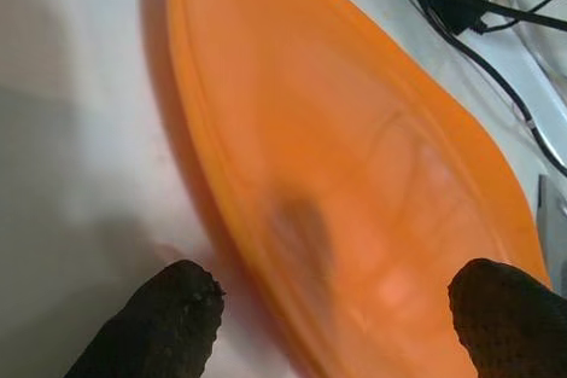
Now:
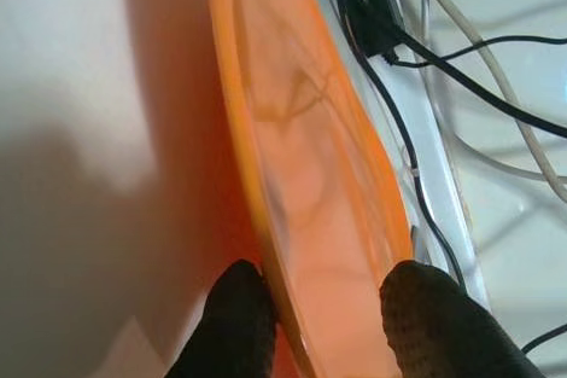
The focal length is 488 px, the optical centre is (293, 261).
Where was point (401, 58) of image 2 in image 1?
[490, 24]
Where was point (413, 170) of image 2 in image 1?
[528, 123]
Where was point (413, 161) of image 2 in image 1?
[525, 114]
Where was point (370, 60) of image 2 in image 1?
[460, 37]
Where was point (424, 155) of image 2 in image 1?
[536, 105]
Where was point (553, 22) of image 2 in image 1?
out of view
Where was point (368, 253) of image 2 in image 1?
[493, 204]
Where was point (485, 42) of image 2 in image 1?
out of view
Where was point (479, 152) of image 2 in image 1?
out of view
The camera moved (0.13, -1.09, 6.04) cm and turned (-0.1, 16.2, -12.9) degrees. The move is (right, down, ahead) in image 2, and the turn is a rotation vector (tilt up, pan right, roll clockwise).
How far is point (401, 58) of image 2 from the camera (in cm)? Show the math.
In image 1: (490, 24)
Lens distortion: small
Without the rotation = (490, 24) rotated by (0.1, -16.2, 12.9) degrees = (387, 73)
Shift in y = 73 - 58 = 15 px
Pixels from centre = 73 - 261 = -188 px
Depth = (focal length * move down - pixels from centre * move ahead) / shift = (488 * (-1.09) - (-188) * 6.04) / 15 = (-531.92 - (-1135.52)) / 15 = 603.6 / 15 = 40.2 cm
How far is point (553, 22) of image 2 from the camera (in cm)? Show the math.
In image 1: out of view, so can't triangulate
Depth ~ 39.4 cm
